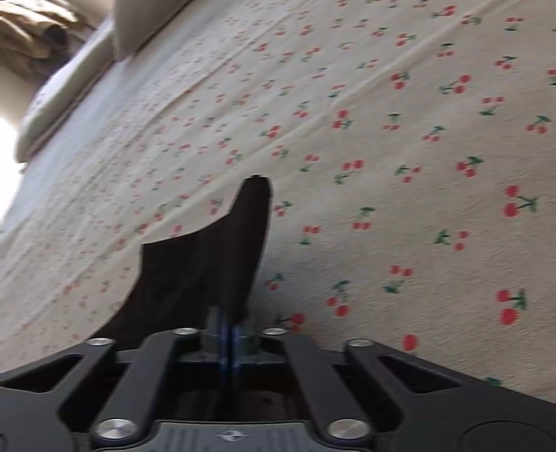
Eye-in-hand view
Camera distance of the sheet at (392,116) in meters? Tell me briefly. The sheet at (392,116) appears at a camera distance of 0.210 metres.
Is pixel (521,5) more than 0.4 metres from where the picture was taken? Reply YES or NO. NO
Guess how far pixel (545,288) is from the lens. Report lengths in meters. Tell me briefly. From the lens, pixel (545,288) is about 0.117 metres away.
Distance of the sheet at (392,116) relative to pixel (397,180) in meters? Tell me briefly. The straight-line distance between pixel (397,180) and the sheet at (392,116) is 0.046 metres.
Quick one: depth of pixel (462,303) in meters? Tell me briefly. Pixel (462,303) lies at roughly 0.137 metres from the camera.
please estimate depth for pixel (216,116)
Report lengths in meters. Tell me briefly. Measured from the camera, pixel (216,116) is 0.361 metres away.
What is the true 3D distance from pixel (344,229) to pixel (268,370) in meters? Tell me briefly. In the real scene, pixel (344,229) and pixel (268,370) are separated by 0.114 metres, point to point.
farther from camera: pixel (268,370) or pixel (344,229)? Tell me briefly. Looking at pixel (268,370) and pixel (344,229), the one further back is pixel (344,229).
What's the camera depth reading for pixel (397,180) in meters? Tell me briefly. Pixel (397,180) lies at roughly 0.187 metres from the camera.
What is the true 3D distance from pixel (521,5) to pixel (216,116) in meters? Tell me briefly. A string stretched from pixel (521,5) to pixel (216,116) would measure 0.278 metres.
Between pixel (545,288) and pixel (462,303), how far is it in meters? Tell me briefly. The Euclidean distance from pixel (462,303) to pixel (545,288) measures 0.033 metres.
